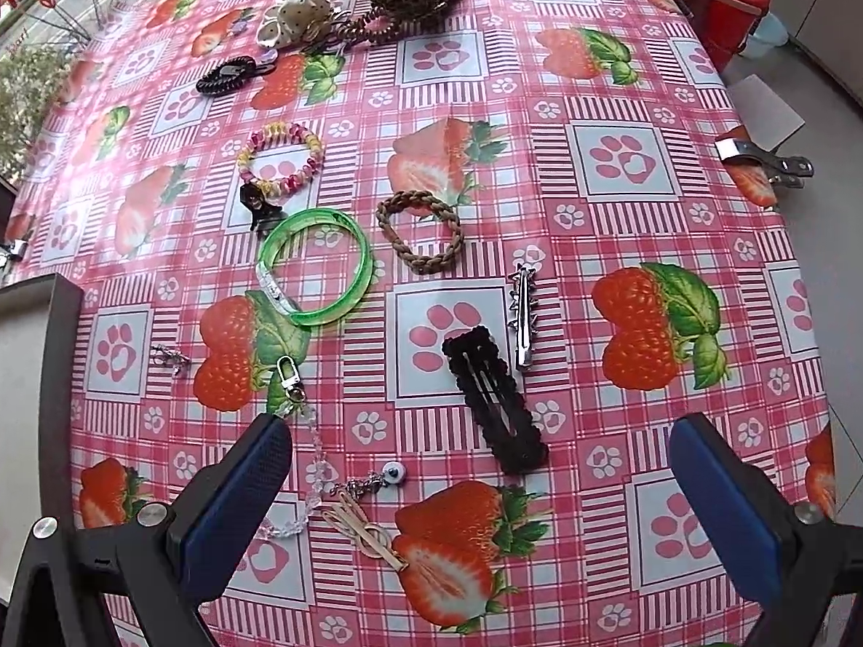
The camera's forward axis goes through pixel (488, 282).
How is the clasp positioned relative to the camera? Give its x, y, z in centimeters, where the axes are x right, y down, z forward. (-10.6, 5.6, 23.9)
